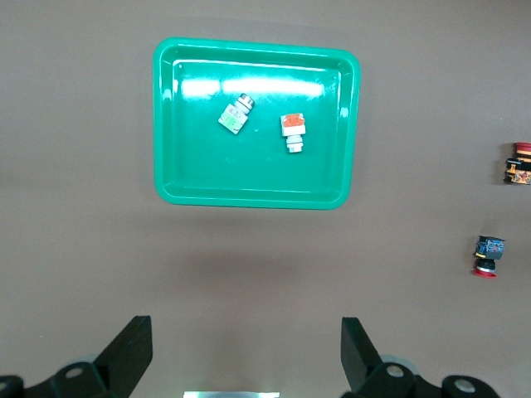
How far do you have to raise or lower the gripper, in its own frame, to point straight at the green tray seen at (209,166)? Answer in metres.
0.091 metres up

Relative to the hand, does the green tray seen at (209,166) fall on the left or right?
Left

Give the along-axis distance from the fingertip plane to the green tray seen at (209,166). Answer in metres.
0.408 metres

